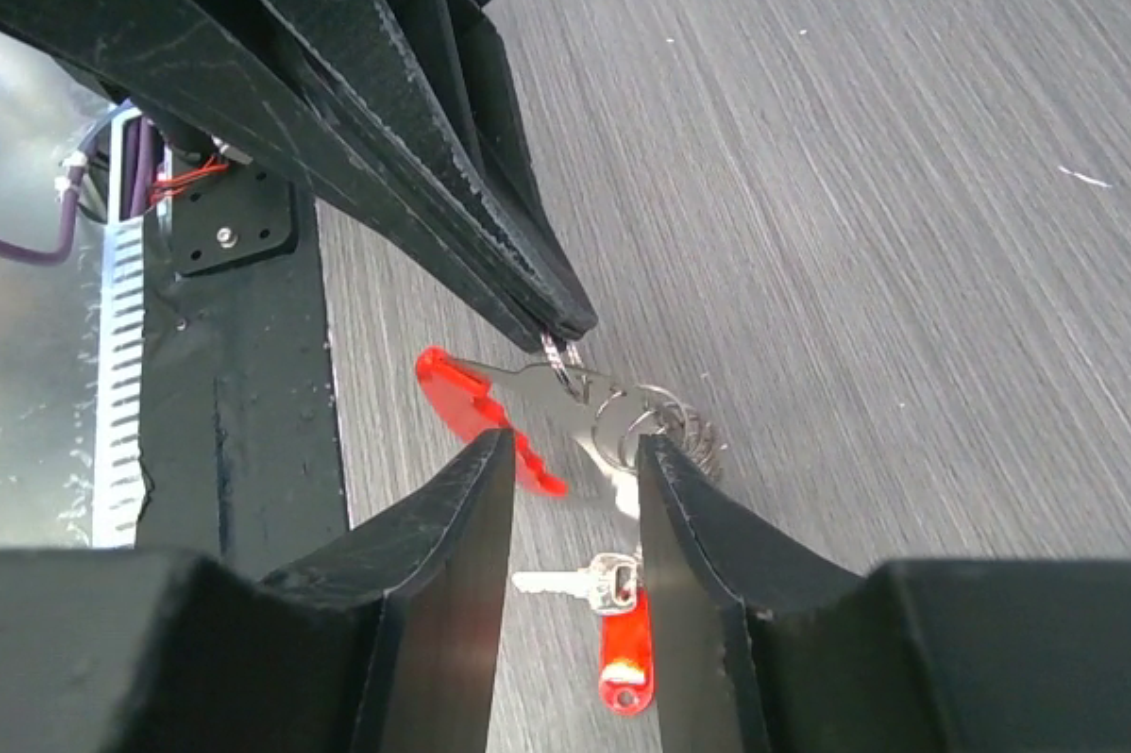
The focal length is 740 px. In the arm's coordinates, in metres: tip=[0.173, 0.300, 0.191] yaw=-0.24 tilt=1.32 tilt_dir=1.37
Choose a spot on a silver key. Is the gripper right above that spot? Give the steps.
Silver key: at (607, 582)
Where the gripper would land: (639, 580)
Error right in the picture: about -0.012 m
Error up in the picture: about -0.001 m
Picture right, in the arm's axes = (cos(yaw), sin(yaw)) = (cos(-0.24), sin(-0.24)) = (0.971, -0.238)
Picture up, in the arm's axes = (-sin(yaw), cos(yaw)) = (0.238, 0.971)
Move = error right * picture right + error up * picture up = -0.012 * (0.971, -0.238) + (-0.001) * (0.238, 0.971) = (-0.012, 0.002) m
New position = tip + move = (0.173, 0.300) + (-0.012, 0.002) = (0.161, 0.302) m
Length of the move = sqrt((-0.012)^2 + 0.002^2) = 0.012 m
Lined up (within 0.02 m)? 0.012 < 0.02, so yes
